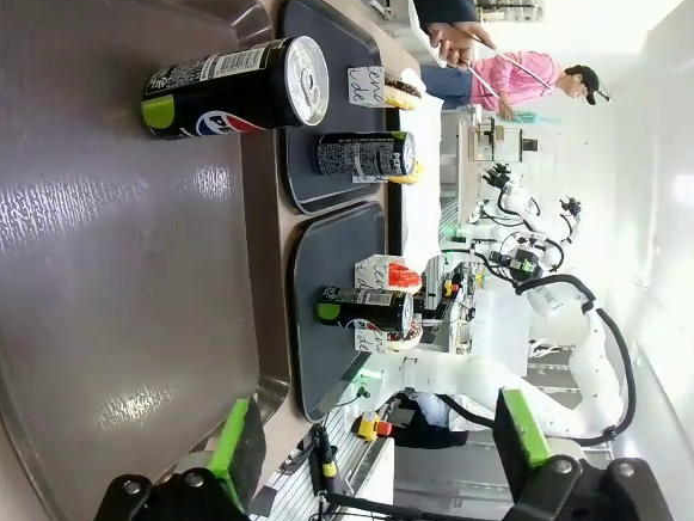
The distance between the camera and the spot at pixel (188,36) comes out to two hundred eighty-one millimetres.
The distance between the camera and the spot at pixel (228,305) comes out to three hundred sixty-six millimetres.
The distance between the camera and the spot at pixel (596,169) comes out to three thousand seven hundred sixty-one millimetres.
